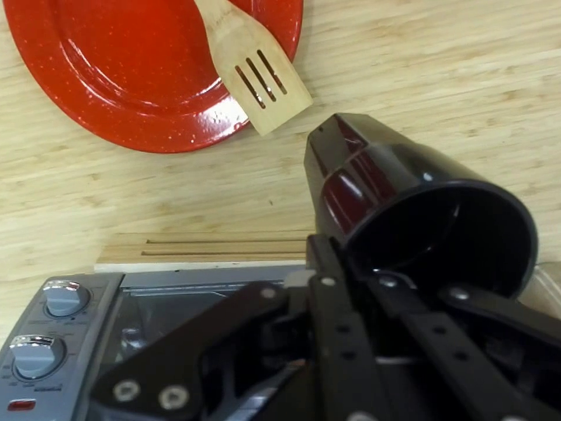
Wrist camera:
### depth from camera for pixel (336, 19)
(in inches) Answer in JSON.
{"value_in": 15.6}

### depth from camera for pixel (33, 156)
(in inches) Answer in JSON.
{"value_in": 17.4}

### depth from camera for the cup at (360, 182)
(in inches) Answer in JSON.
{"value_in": 6.6}

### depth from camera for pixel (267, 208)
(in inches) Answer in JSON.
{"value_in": 19.0}

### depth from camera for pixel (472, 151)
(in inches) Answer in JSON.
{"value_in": 18.1}

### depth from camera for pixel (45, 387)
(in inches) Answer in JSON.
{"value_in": 12.6}

